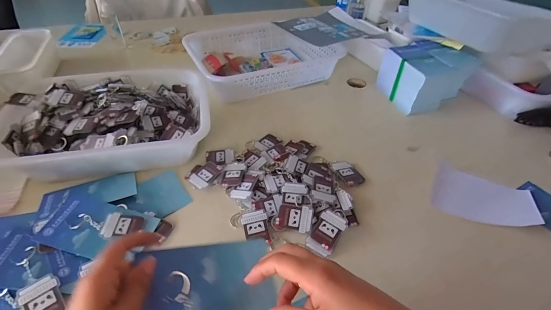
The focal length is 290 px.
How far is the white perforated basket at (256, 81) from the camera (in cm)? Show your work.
Edges: (199, 71), (343, 46)
True size ≈ 37.6 cm
Apparent size = √((343 - 199)² + (71 - 46)²) = 146 px
Distance = focal length · true size / apparent size = 290 · 37.6 / 146 = 74.7 cm
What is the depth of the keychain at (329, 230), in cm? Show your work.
Edges: (338, 213), (315, 252)
True size ≈ 6.4 cm
Apparent size = √((338 - 315)² + (252 - 213)²) = 45 px
Distance = focal length · true size / apparent size = 290 · 6.4 / 45 = 41.2 cm
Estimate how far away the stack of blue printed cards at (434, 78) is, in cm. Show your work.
Edges: (379, 67), (478, 67)
True size ≈ 22.9 cm
Apparent size = 478 - 379 = 99 px
Distance = focal length · true size / apparent size = 290 · 22.9 / 99 = 67.1 cm
